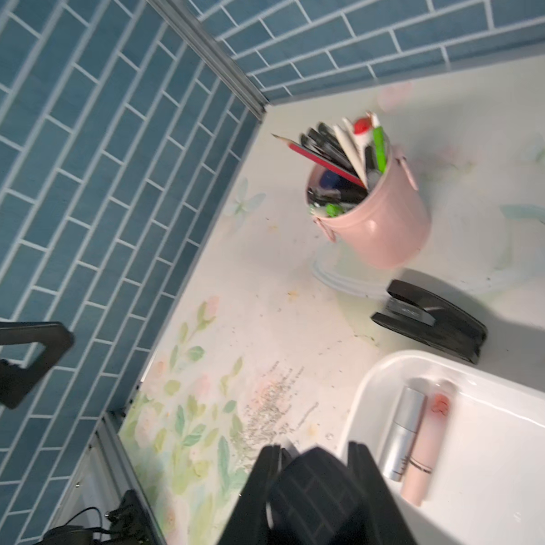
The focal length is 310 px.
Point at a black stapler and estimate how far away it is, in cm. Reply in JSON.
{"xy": [419, 314], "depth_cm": 30.7}
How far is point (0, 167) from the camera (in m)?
0.461
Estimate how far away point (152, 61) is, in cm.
55.9
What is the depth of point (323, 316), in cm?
40.9
